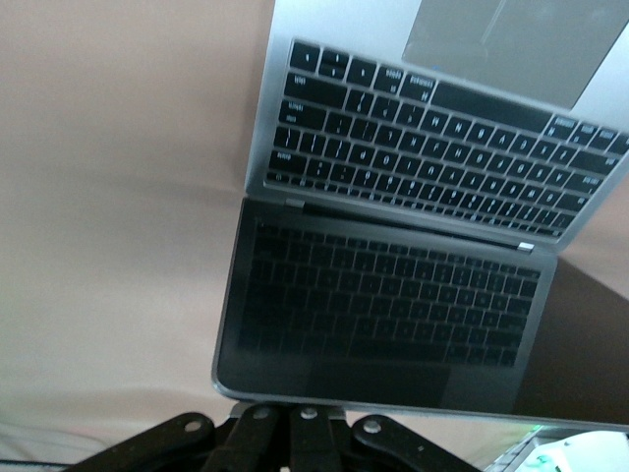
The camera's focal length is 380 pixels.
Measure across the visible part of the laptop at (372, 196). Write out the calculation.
Physical size ≈ 30.6 cm
Endpoints: (246, 188), (595, 211)
Size in pixels = √((595 - 246)² + (211 - 188)²) = 350 px
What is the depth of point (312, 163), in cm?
28.7
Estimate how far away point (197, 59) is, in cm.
24.2
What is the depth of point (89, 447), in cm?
52.2
